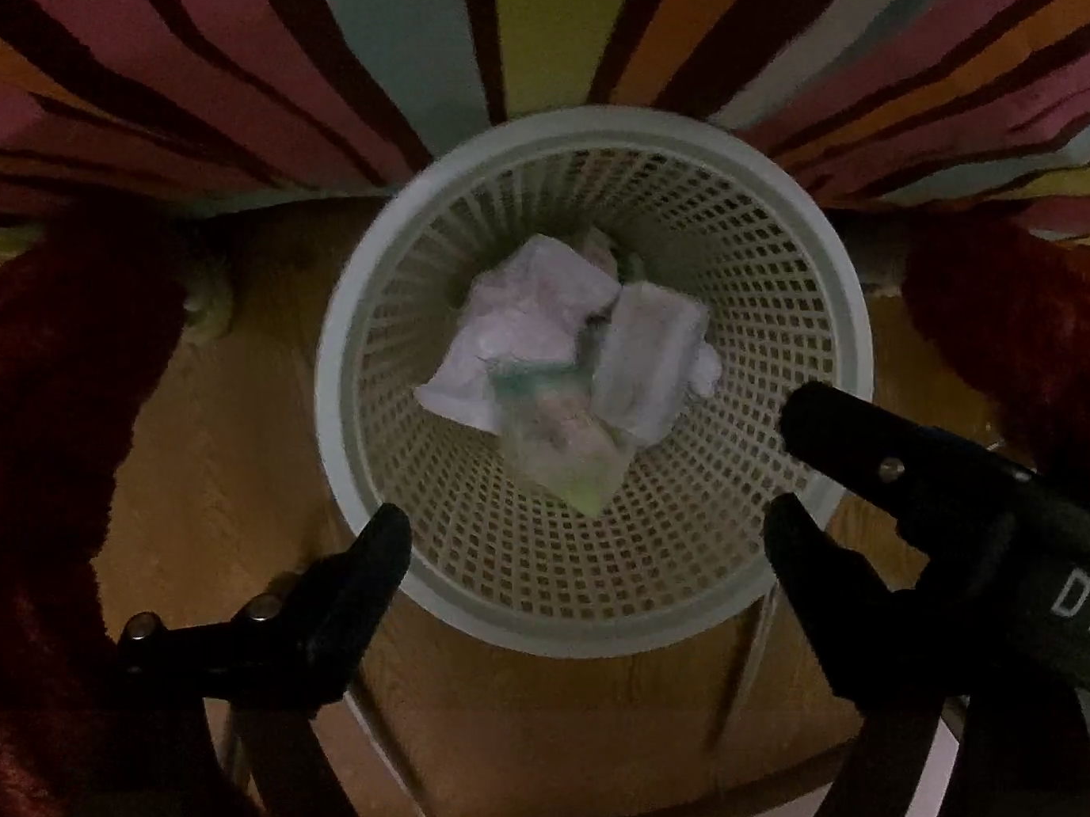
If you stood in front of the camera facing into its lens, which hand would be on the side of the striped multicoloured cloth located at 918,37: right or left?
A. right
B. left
B. left
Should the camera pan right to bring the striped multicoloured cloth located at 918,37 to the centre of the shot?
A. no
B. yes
B. yes
